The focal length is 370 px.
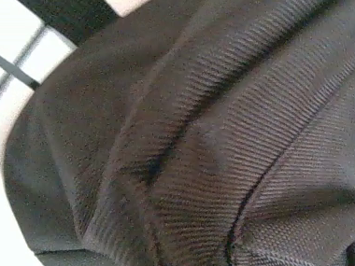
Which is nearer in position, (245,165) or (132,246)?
(132,246)

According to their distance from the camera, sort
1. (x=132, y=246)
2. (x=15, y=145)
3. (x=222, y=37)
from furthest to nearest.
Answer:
1. (x=15, y=145)
2. (x=222, y=37)
3. (x=132, y=246)

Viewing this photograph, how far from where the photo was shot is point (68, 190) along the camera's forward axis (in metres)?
0.116

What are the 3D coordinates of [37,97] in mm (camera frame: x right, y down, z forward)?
(-52, -13, 144)

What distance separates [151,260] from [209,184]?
0.029 m

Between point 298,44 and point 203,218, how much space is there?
2.58 inches

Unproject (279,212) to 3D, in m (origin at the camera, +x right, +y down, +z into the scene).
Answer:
(0.032, 0.025, 0.114)

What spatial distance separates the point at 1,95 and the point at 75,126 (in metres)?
0.047

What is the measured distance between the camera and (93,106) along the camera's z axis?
124 millimetres

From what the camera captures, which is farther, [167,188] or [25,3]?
[25,3]

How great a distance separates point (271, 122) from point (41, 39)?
105mm

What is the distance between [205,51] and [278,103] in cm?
2.9

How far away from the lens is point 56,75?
0.145 metres

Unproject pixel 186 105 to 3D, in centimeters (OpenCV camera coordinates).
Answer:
(0.2, -0.7, 9.5)

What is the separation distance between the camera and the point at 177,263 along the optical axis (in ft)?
0.237

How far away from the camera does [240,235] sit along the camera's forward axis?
102mm

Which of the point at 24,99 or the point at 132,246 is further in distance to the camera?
the point at 24,99

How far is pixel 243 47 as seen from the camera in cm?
10.7

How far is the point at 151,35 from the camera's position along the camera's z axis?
0.476ft

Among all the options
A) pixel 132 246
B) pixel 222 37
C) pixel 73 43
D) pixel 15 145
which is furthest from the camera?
pixel 73 43

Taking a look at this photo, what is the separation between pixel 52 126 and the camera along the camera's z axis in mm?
129

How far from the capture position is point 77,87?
0.438 ft
